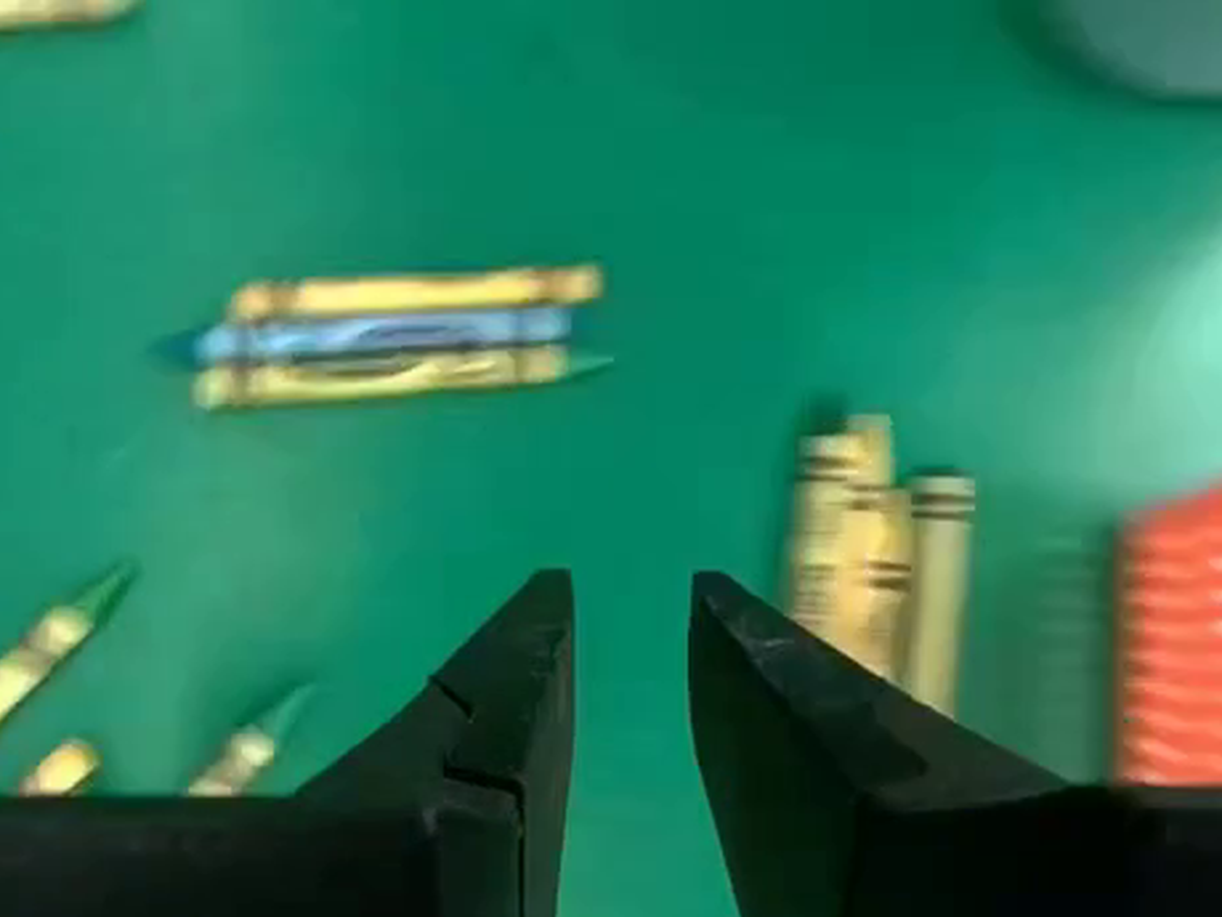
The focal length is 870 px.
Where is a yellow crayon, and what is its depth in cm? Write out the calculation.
Location: (514, 288)
Endpoints: (231, 303), (600, 283)
Span in pixels = √((600 - 231)² + (303 - 283)²) = 370 px
Physical span ≈ 8.4 cm
Depth = focal length · physical span / span in pixels = 870 · 8.4 / 370 = 19.8 cm
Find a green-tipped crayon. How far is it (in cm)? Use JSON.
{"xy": [248, 748], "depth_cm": 18.0}
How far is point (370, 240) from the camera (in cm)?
20.3
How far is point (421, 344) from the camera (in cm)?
19.5
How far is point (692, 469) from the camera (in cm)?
20.7
